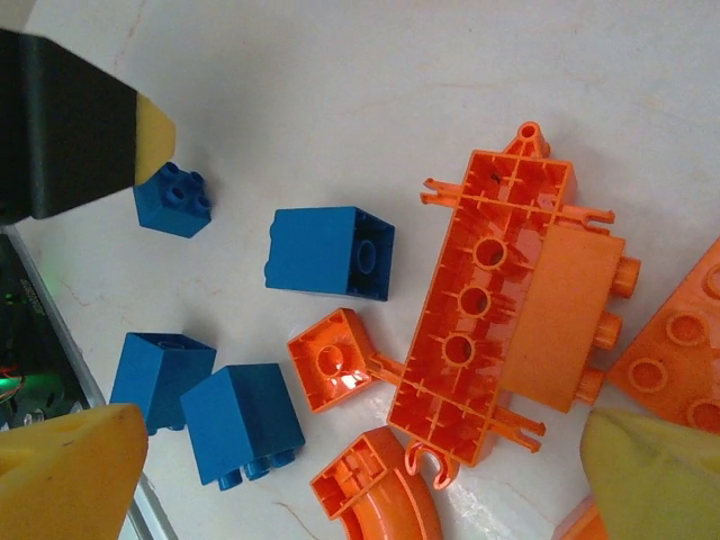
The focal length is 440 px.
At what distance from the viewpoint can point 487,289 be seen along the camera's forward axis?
136mm

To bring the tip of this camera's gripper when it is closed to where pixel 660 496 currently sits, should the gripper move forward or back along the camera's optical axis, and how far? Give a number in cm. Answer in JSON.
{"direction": "back", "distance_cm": 2.2}

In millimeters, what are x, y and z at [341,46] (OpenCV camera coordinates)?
(-8, -108, 213)

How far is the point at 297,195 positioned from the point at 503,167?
0.340 feet

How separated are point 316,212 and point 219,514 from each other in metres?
0.15

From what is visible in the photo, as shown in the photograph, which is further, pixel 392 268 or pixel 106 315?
pixel 106 315

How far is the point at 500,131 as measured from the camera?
6.51 inches

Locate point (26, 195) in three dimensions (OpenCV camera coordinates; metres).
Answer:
(-0.115, -0.026, 0.152)

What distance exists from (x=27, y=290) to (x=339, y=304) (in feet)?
0.94

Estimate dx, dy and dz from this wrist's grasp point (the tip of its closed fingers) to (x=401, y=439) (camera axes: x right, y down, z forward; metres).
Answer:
(0.015, 0.030, 0.073)

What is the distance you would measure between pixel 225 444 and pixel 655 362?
0.15 meters

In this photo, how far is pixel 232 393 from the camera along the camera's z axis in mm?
174

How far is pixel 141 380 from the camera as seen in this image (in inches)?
8.17

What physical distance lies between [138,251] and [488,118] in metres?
0.22

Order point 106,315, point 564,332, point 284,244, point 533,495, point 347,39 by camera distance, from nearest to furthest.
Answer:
1. point 564,332
2. point 533,495
3. point 284,244
4. point 347,39
5. point 106,315

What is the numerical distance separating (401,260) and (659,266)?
0.09 metres

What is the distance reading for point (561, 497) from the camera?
13.7 cm

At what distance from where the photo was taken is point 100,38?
0.35 meters

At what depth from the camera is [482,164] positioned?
5.73 inches

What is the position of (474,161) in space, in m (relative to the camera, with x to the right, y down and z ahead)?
(0.038, -0.036, 0.144)

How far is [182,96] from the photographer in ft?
0.90

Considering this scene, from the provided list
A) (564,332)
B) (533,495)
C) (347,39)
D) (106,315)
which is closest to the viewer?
(564,332)

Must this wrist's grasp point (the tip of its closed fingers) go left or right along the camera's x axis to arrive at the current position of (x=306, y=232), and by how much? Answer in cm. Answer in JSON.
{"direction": "left", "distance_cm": 2.1}

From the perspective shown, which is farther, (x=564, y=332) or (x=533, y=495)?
(x=533, y=495)

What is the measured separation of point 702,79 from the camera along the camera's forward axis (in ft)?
0.44

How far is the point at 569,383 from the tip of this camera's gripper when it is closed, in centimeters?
5.7
